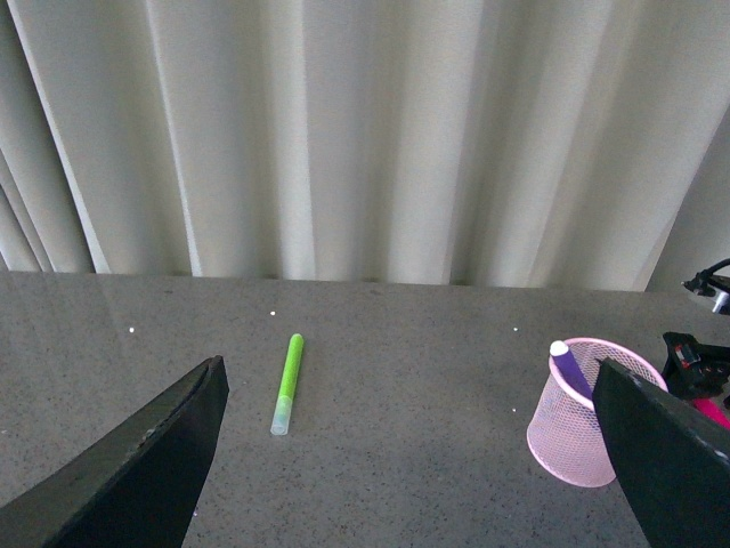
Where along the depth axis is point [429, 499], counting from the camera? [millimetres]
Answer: ~378 mm
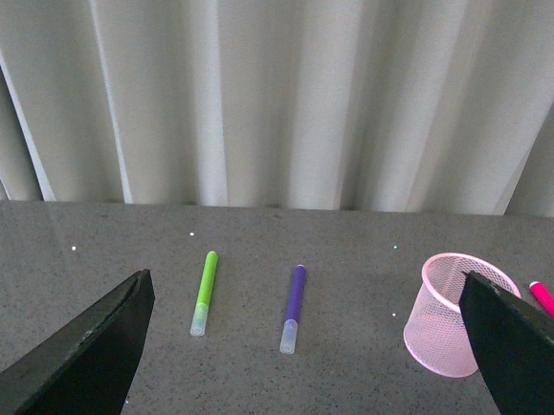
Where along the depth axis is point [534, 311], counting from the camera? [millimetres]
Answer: ~84 mm
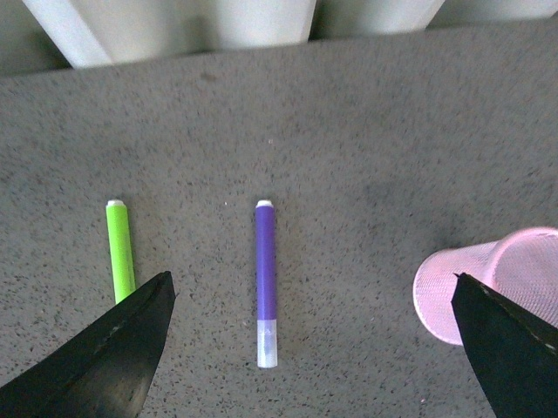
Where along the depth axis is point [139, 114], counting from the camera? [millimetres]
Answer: ~308 mm
